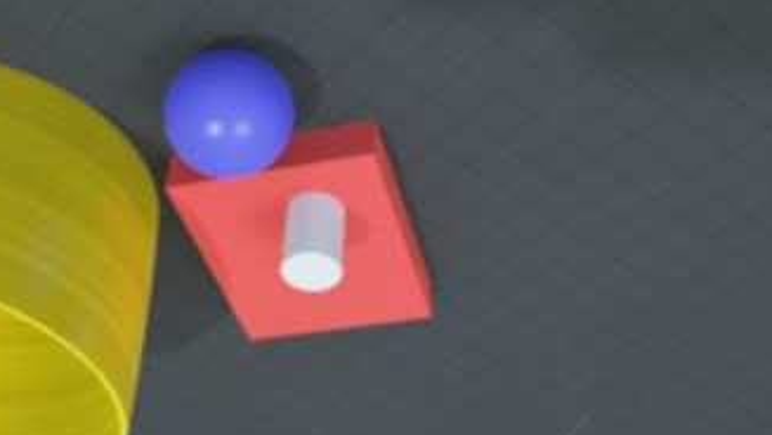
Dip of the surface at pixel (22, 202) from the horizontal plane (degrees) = 88
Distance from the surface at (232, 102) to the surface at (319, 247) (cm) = 5.0
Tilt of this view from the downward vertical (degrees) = 49
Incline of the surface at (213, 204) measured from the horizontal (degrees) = 0
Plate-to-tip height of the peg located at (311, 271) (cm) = 2.2
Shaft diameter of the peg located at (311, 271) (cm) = 1.6
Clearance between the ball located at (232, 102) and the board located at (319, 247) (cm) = 1.0
